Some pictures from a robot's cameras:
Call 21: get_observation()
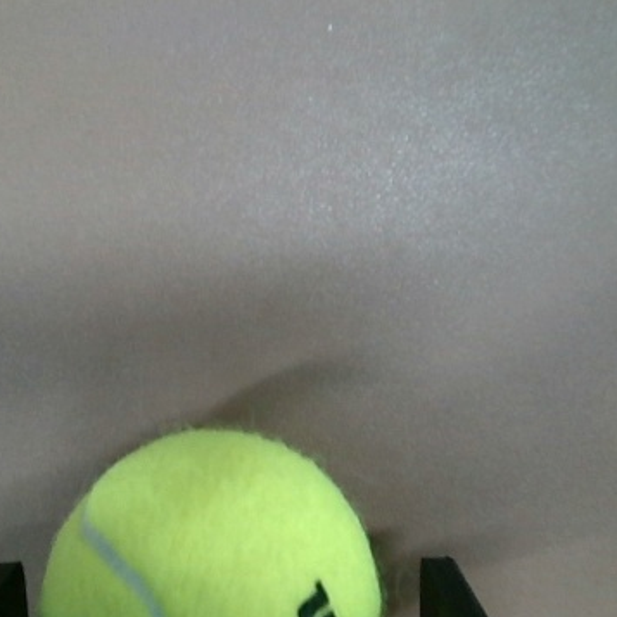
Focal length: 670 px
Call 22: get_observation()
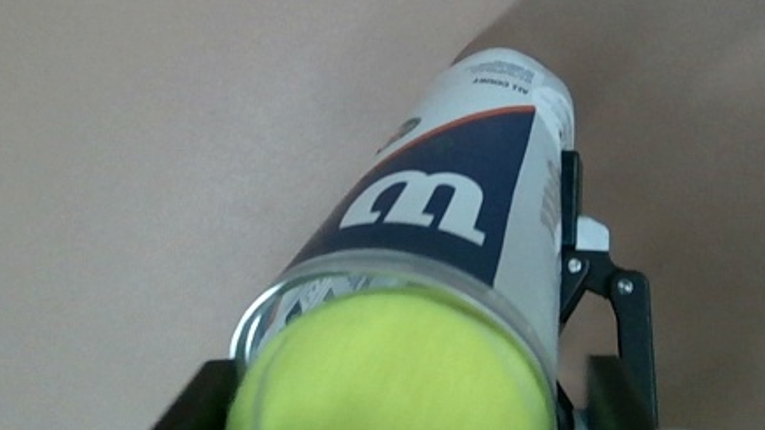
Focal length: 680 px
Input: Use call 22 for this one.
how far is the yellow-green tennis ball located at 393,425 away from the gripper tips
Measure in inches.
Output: Around 1.9 inches.
